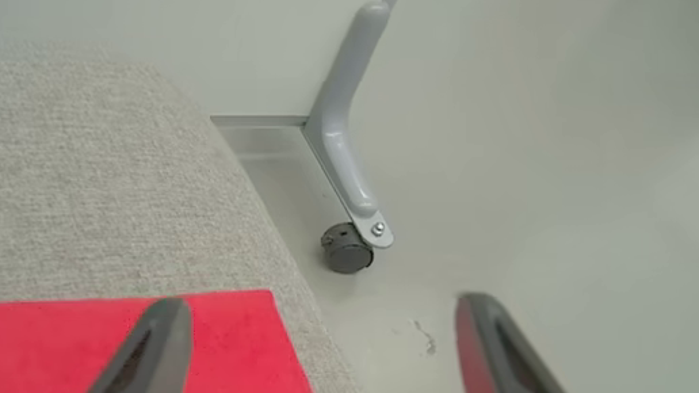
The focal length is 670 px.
how far away is point 25,153 from the camera in this shot
Report lengths in inches. A rough figure will do. Say it as you would aloud. Ten inches
Say the depth of point 3,42. Report lengths in inches. A rough figure will do. Say it as you would aloud. Twelve inches
How far into the scene is point 237,355, counting from the camera? Report lengths in inches. A rough figure will do. Say it as you would aloud. Eight inches
How far off is point 41,210 from whoever took this picture? Report lengths in inches. A rough figure will do. Say it as you would aloud. Ten inches
